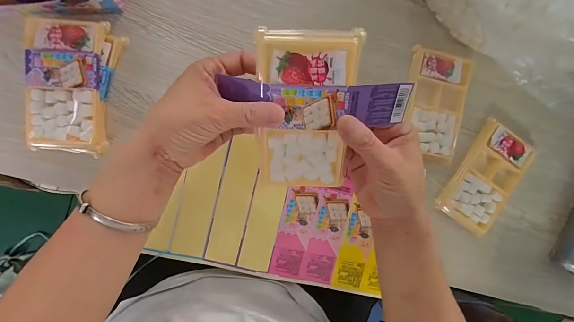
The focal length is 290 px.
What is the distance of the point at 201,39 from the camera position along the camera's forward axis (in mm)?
343

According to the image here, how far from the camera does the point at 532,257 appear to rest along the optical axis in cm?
39.0

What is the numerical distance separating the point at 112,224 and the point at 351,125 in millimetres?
204

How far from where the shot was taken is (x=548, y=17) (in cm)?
27.0

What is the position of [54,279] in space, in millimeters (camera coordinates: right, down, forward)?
(-181, 93, 225)

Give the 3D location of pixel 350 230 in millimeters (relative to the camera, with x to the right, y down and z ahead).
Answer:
(80, 87, 362)

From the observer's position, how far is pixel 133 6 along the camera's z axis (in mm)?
333

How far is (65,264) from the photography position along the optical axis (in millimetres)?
227

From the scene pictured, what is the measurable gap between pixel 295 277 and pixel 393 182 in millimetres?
195

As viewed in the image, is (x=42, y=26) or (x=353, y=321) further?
(x=353, y=321)

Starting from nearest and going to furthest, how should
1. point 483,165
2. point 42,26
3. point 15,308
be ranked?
point 15,308, point 42,26, point 483,165

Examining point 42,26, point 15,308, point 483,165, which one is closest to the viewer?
point 15,308

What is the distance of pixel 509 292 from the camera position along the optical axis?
1.253ft

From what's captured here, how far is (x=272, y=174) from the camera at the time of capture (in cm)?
26.2

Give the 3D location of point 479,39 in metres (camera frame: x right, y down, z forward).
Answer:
(0.225, -0.142, 0.337)

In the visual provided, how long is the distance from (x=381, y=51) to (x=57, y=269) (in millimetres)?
404

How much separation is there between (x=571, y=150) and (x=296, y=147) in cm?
39.5

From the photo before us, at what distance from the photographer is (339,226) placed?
0.359 meters

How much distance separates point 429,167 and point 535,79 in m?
0.138

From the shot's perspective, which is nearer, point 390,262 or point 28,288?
point 28,288

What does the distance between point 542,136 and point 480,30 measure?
0.575 feet

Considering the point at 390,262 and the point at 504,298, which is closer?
the point at 390,262

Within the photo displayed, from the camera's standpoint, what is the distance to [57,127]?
299 mm
